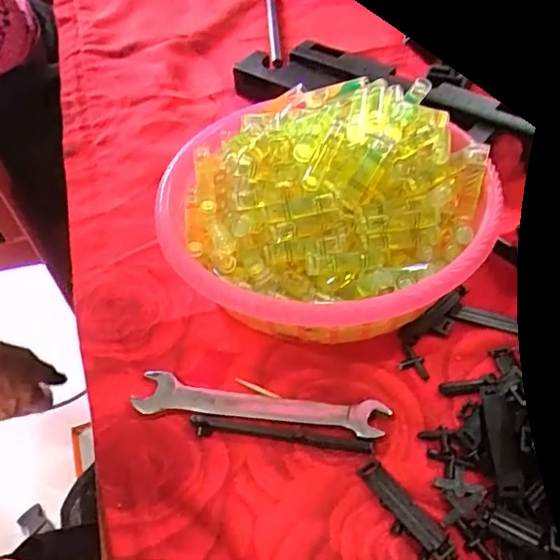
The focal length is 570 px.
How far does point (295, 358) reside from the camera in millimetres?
280

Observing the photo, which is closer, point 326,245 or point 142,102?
point 326,245

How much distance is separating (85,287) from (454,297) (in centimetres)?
19.7

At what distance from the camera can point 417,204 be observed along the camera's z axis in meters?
0.293

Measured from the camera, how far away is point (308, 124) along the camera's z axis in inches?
11.88

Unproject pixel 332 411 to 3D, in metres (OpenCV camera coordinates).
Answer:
(0.024, 0.060, 0.262)

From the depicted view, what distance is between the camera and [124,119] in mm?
424

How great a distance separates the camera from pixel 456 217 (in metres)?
0.294

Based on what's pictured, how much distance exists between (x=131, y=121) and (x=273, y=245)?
0.661 ft

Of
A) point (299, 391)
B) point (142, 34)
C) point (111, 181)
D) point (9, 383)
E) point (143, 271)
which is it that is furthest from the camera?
point (9, 383)

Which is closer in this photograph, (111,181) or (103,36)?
(111,181)

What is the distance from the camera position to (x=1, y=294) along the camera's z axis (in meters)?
0.980

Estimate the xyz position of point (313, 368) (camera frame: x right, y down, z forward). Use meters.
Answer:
(0.016, 0.043, 0.274)

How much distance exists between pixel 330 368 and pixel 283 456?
47 mm

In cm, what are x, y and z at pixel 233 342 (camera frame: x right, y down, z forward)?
(-2.3, 3.2, 28.7)

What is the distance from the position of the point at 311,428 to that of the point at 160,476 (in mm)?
69

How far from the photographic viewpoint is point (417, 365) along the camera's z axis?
276mm

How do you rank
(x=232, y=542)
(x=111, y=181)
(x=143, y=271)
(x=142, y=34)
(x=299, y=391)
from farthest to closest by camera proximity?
(x=142, y=34), (x=111, y=181), (x=143, y=271), (x=299, y=391), (x=232, y=542)

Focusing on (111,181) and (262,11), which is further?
(262,11)

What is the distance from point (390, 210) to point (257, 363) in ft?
0.334

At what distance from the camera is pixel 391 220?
0.948 feet

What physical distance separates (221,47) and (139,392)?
0.354 m

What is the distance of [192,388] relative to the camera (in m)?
0.272
